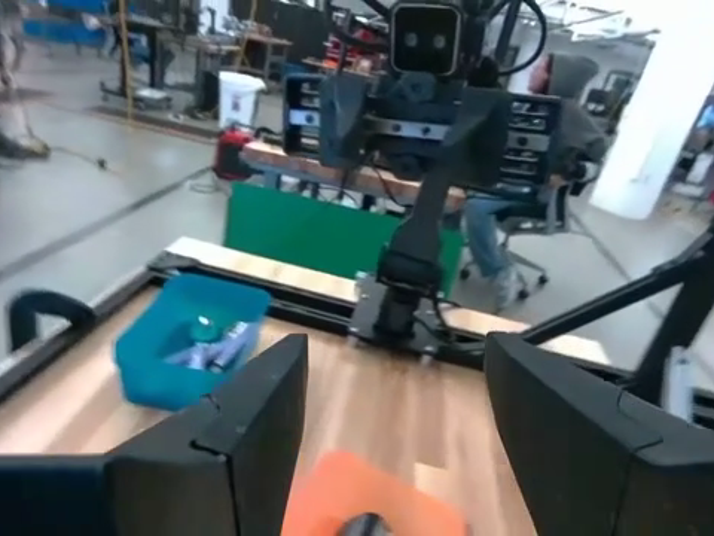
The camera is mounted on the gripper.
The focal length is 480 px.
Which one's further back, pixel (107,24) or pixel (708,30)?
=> Probably pixel (107,24).
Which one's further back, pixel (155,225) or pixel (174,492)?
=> Probably pixel (155,225).
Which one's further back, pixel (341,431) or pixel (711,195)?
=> Probably pixel (711,195).
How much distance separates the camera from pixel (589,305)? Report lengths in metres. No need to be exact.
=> Pixel (589,305) sits about 0.6 m away.
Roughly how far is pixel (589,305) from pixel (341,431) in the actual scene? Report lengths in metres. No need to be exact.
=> About 0.4 m, straight-line.
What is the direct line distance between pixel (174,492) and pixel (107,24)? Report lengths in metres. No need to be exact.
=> Looks like 6.8 m.
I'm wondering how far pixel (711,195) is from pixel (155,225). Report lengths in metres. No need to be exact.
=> 5.7 m
